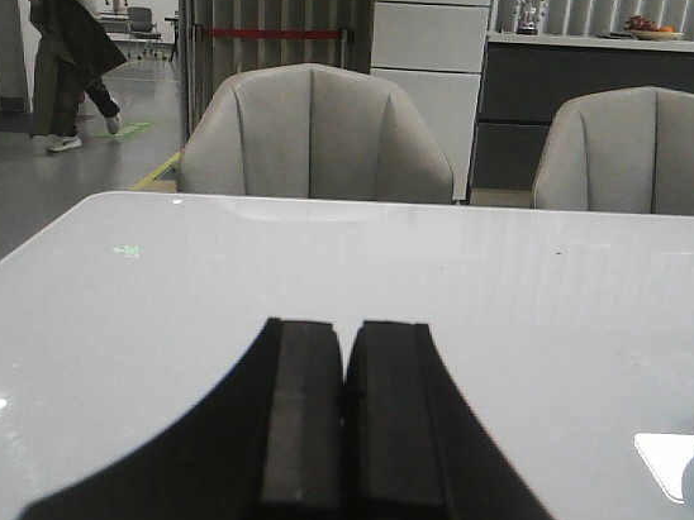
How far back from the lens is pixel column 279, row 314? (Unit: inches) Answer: 22.7
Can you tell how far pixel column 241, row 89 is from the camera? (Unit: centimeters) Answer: 110.2
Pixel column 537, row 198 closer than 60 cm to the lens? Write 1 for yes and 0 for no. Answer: 0
